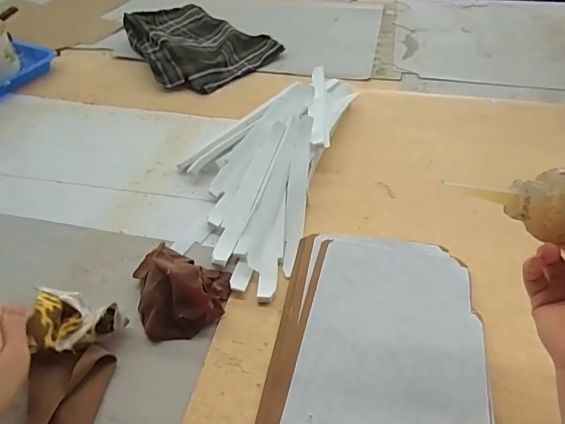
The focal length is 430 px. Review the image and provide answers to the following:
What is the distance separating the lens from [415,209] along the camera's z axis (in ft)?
1.862

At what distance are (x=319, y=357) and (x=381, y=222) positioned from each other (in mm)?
210

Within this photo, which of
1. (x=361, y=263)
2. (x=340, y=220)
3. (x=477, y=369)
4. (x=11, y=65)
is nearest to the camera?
(x=477, y=369)

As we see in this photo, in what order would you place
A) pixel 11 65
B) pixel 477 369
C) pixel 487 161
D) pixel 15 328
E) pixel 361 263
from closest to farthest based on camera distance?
pixel 15 328 → pixel 477 369 → pixel 361 263 → pixel 487 161 → pixel 11 65

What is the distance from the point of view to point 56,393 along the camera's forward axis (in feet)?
1.253

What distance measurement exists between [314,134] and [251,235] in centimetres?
18.9

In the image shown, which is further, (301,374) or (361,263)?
(361,263)

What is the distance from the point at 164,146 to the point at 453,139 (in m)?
0.453

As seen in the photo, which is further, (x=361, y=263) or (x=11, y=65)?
(x=11, y=65)

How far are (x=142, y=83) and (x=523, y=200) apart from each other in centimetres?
70.5

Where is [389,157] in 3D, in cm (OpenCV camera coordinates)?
(16.1, -8.3, 63.7)

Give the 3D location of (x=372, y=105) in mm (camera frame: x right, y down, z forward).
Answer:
(151, -179, 713)

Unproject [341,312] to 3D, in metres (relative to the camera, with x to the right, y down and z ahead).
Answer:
(0.063, 0.106, 0.449)

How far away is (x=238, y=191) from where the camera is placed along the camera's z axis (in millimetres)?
577

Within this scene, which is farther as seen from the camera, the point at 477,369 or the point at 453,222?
the point at 453,222

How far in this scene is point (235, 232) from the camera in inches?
20.80

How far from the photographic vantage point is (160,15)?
3.092 ft

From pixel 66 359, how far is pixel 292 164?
0.351 m

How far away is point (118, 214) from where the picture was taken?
1.906 feet

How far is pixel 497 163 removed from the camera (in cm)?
61.5

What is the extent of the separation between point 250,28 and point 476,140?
0.546 m

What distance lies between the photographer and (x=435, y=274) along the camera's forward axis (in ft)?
1.566

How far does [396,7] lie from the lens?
980mm
